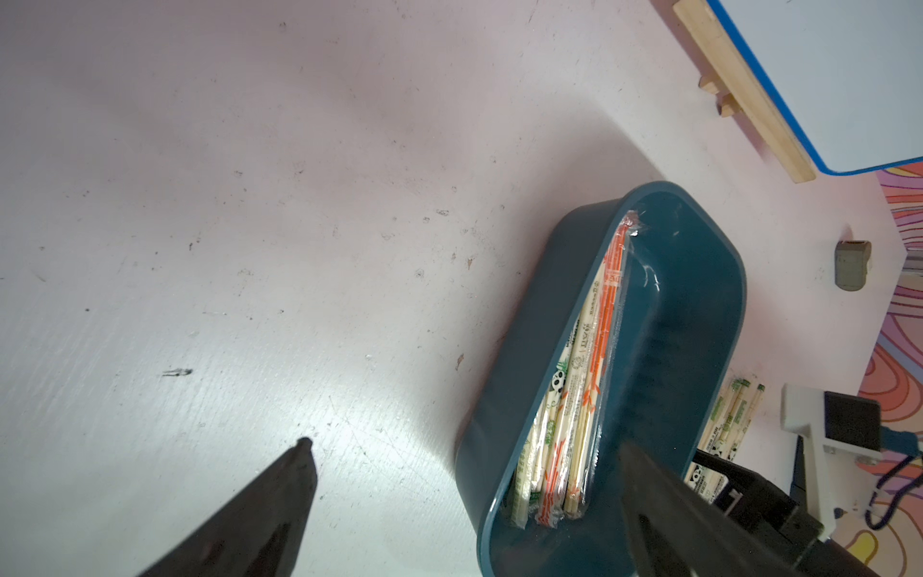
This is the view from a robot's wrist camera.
Question: gripper pushed 40 cm where it points... still short of the dark teal storage box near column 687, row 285? Answer yes or no.
Answer: No.

Question: Compute the lateral displacement of the dark teal storage box from the center of the fingertips.
Answer: 18.6 cm right, approximately.

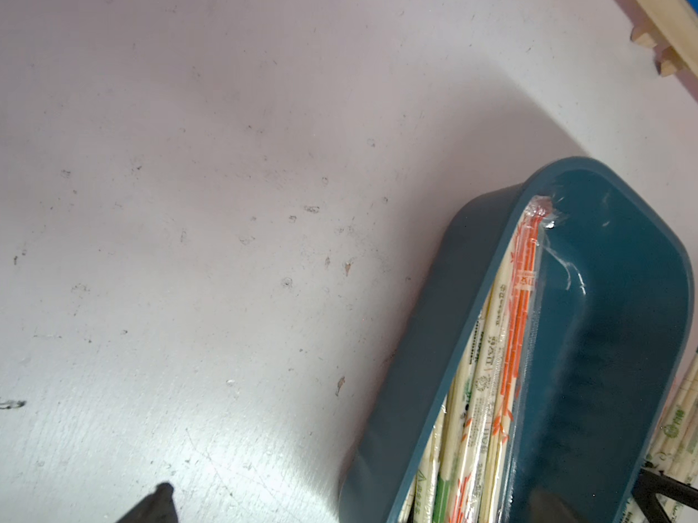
Question: gripper pushed 7 cm where it points... still short of the dark teal storage box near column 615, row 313? Answer yes or no.
Answer: Yes.

Question: Compute the lateral displacement of the dark teal storage box from the center of the fingertips.
Answer: 19.0 cm right, approximately.

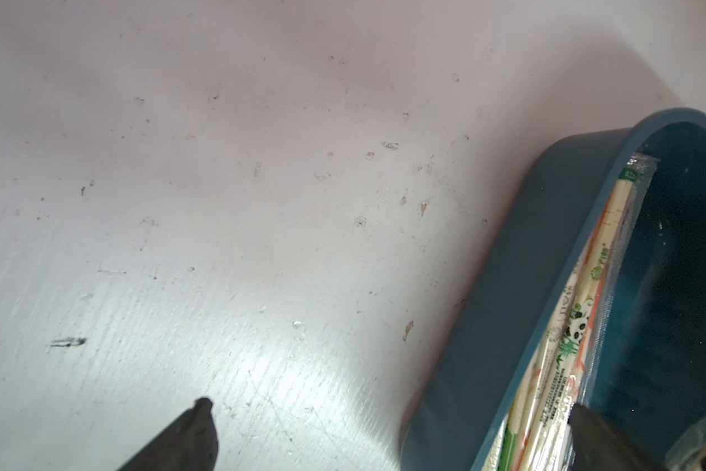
Question: gripper pushed 6 cm where it points... still short of the dark teal storage box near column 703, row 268? Answer yes or no.
Answer: Yes.

Question: Compute the lateral displacement of the dark teal storage box from the center of the fingertips.
Answer: 21.7 cm right, approximately.

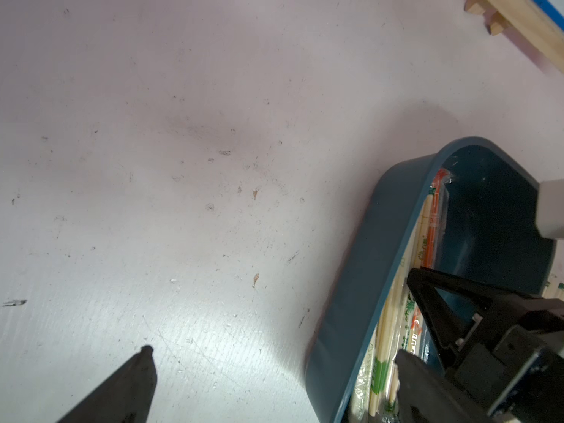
Question: gripper pushed 10 cm where it points... still short of the dark teal storage box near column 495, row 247? Answer yes or no.
Answer: Yes.

Question: Compute the lateral displacement of the dark teal storage box from the center of the fingertips.
Answer: 22.3 cm right, approximately.

